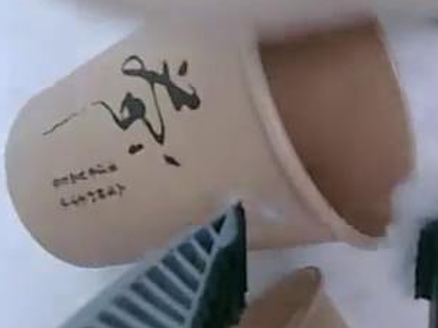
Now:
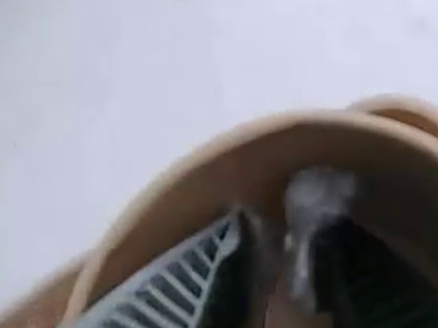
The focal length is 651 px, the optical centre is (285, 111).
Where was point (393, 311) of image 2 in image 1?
on the gripper
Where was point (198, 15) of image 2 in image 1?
out of view
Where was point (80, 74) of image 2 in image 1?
out of view
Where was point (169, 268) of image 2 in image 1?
on the gripper
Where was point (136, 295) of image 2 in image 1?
on the gripper
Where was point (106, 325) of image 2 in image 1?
on the gripper
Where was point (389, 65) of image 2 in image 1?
out of view
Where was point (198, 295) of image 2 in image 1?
on the gripper
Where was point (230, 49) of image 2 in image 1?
out of view
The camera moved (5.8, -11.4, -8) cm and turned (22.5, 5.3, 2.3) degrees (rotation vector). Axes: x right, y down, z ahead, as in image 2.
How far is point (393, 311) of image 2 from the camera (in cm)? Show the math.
Match in image 1: it moves with the camera, so can't triangulate
Estimated depth ≈ 10.2 cm
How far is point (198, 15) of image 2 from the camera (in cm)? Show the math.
Match in image 1: out of view, so can't triangulate
Estimated depth ≈ 32.2 cm
